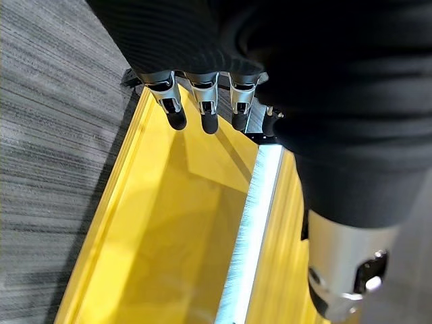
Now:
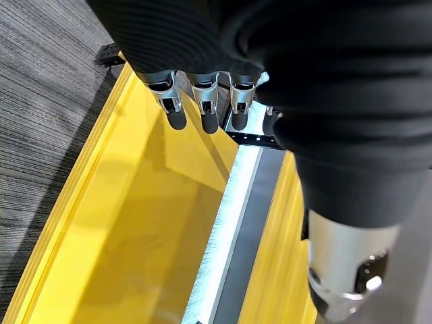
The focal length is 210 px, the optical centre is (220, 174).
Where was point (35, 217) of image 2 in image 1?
[81, 225]
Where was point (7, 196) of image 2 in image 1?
[58, 207]
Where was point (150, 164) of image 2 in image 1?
[174, 170]
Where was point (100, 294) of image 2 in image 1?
[139, 290]
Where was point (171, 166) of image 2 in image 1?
[194, 170]
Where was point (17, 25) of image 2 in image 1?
[55, 62]
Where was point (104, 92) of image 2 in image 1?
[131, 110]
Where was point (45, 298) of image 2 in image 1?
[92, 292]
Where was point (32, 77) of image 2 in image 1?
[71, 105]
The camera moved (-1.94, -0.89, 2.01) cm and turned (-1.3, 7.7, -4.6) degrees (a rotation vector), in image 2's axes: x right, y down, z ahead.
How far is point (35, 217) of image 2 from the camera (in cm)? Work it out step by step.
Match in image 1: (81, 225)
Lens distortion: small
Without the rotation = (81, 225) rotated by (1.3, -7.7, 4.6) degrees = (33, 212)
Shift in y = 212 - 217 = -5 px, too small to triangulate
Depth by eye ~ 43.9 cm
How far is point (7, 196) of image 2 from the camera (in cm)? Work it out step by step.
Match in image 1: (58, 207)
Lens distortion: small
Without the rotation = (58, 207) rotated by (1.3, -7.7, 4.6) degrees = (6, 190)
Shift in y = 190 - 196 = -6 px, too small to triangulate
Depth by eye ~ 40.1 cm
